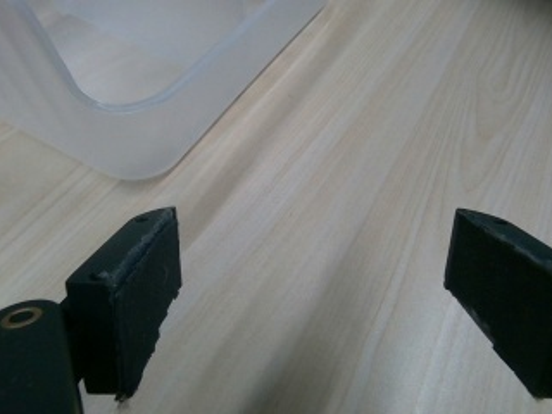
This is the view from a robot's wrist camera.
Q: What distance is the tub seen at (123, 130) from the camera at?
A: 12.6 cm.
Q: In terms of distance from the camera, does the point at (420, 356) exceed the point at (244, 88)? (yes/no)
A: No.
Q: Judging from the image, how far is the point at (133, 356) from the tub seen at (123, 130)?
A: 8.2 cm.
Q: Depth to the point at (133, 356), please.
A: 7.0 cm.
Q: The point at (287, 33) and the point at (466, 19): which one is nearer to the camera?
A: The point at (287, 33).
Q: Please compute the straight-line distance between the point at (420, 356) and the point at (180, 181).
A: 12.2 cm.
